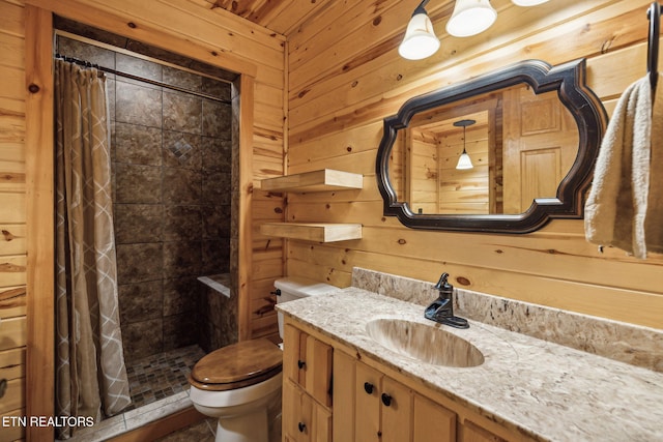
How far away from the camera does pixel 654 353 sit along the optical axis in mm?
750

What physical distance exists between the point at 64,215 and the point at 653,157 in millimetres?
2341

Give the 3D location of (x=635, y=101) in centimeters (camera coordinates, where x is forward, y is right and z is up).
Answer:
(61, 65, 25)

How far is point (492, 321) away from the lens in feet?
3.42

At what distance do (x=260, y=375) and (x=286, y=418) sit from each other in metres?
0.28

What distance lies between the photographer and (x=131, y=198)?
2.35m

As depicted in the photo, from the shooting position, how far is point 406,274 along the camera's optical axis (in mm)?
1343

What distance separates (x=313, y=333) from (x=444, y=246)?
65cm

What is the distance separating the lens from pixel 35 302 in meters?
1.30

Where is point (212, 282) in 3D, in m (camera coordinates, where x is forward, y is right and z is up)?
(2.50, -1.04, -0.54)

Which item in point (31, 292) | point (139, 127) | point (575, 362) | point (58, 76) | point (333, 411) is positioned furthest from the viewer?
point (139, 127)

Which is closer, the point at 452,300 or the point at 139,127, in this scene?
the point at 452,300

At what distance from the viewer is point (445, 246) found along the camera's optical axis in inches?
47.5

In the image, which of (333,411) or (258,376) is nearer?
(333,411)

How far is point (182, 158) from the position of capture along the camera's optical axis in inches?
102

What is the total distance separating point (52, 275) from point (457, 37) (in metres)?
2.10

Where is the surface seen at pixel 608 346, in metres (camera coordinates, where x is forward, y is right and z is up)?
(0.81, 0.79, -0.36)

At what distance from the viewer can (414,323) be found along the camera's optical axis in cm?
109

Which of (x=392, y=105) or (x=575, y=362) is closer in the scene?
(x=575, y=362)

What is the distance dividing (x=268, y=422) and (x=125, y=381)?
3.18 ft

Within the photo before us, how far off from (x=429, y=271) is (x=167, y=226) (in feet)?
7.46

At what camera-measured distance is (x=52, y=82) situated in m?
1.34

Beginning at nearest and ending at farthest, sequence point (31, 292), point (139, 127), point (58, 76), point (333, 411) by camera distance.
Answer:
point (333, 411)
point (31, 292)
point (58, 76)
point (139, 127)
